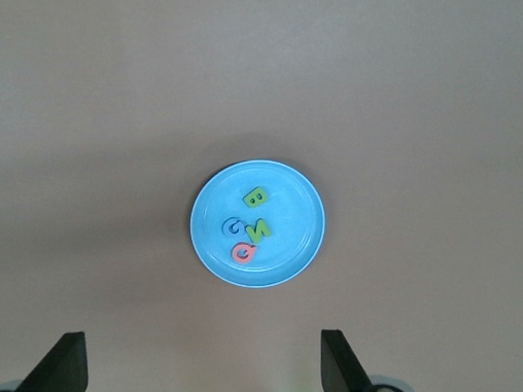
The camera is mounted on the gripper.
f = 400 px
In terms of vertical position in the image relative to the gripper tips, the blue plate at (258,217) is further up.
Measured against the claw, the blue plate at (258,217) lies right.
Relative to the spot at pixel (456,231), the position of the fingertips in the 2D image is lower.
